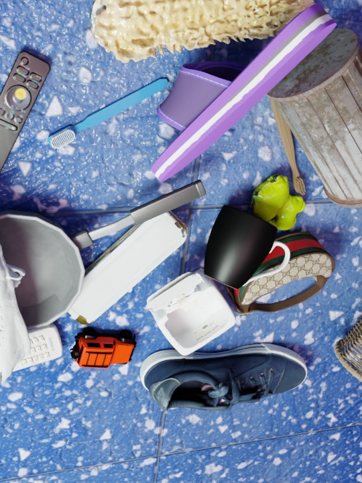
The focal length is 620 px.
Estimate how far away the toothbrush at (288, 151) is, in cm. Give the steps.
Edge pixels: (273, 100), (299, 194)
Physical span parallel to the image plane: about 13.4 cm
Apparent span = sqrt((299 - 273)^2 + (194 - 100)^2) = 98 px
Depth = focal length * physical span / apparent span = 620 * 13.4 / 98 = 84.8 cm
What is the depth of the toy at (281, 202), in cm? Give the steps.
Edge pixels: (259, 185), (301, 211)
Physical span parallel to the image plane: about 7.2 cm
Apparent span = sqrt((301 - 259)^2 + (211 - 185)^2) = 49 px
Depth = focal length * physical span / apparent span = 620 * 7.2 / 49 = 91.1 cm
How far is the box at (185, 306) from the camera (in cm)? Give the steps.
Edge pixels: (170, 281), (210, 341)
Physical span parallel to the image plane: about 10.4 cm
Apparent span = sqrt((210 - 170)^2 + (341 - 281)^2) = 72 px
Depth = focal length * physical span / apparent span = 620 * 10.4 / 72 = 89.6 cm
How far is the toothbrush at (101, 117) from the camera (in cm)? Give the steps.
Edge pixels: (49, 144), (168, 83)
Physical span parallel to the image plane: about 16.6 cm
Apparent span = sqrt((168 - 49)^2 + (144 - 83)^2) = 134 px
Depth = focal length * physical span / apparent span = 620 * 16.6 / 134 = 76.8 cm
